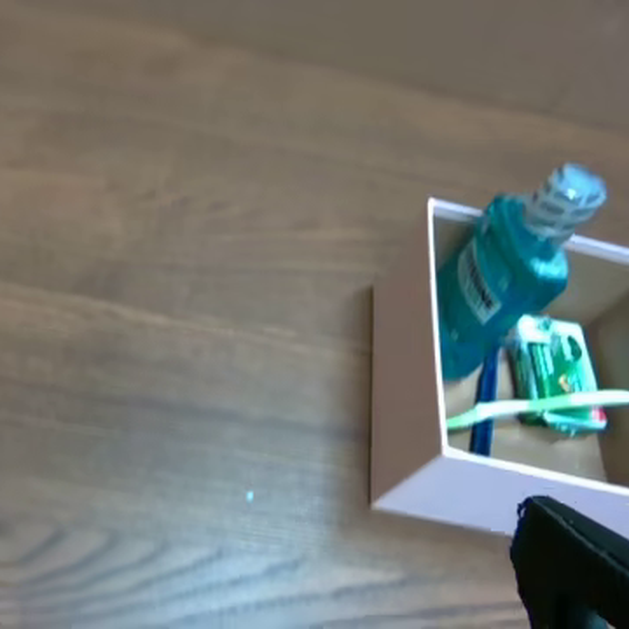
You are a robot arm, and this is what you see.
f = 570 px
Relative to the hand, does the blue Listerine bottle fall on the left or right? right
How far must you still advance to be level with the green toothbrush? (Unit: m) 0.261 metres
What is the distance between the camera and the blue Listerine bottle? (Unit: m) 0.341 metres
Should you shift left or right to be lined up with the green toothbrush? right
